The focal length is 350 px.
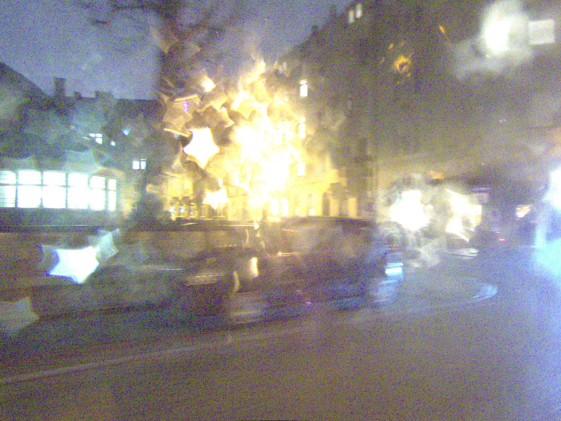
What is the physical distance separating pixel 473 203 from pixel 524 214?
3707 millimetres

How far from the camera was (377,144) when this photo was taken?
80.3 ft

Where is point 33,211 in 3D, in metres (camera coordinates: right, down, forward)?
(-16.28, 0.04, 22.46)

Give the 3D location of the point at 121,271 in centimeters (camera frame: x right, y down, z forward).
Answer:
(-329, 122, 707)

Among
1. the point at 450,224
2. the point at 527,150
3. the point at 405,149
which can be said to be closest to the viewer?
the point at 527,150

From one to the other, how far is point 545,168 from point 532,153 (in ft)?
3.57

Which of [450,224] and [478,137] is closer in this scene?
[478,137]

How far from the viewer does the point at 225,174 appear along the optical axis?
4935cm

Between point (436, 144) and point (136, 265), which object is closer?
point (136, 265)

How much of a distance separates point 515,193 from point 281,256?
15.7m

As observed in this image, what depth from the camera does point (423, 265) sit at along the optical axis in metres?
11.1

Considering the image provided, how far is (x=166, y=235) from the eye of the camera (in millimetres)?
7579

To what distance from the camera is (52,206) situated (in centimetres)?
2323

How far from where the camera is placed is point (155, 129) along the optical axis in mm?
11610

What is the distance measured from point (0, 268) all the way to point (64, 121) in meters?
36.8

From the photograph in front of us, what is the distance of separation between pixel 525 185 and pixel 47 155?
27.8 m

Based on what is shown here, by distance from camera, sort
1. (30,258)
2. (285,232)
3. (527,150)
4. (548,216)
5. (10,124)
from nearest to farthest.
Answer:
(285,232) < (30,258) < (527,150) < (548,216) < (10,124)

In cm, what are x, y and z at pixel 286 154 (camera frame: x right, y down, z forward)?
(61, -537, 3469)

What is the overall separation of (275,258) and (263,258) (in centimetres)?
17

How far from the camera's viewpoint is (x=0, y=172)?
2262cm

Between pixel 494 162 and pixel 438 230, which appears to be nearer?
pixel 494 162

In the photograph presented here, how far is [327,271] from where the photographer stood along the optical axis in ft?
16.8

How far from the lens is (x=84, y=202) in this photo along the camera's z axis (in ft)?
80.7
